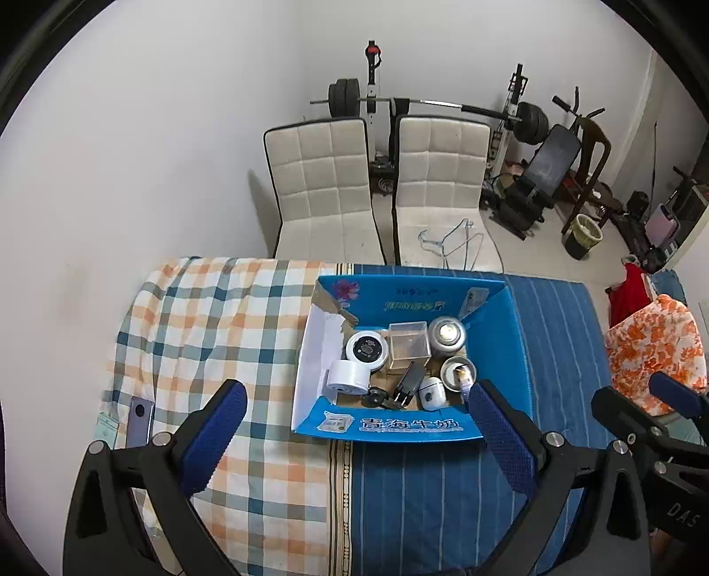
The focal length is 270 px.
blue cardboard box pixel	(496, 341)
true distance the phone near (141, 421) to pixel (398, 239)	101 cm
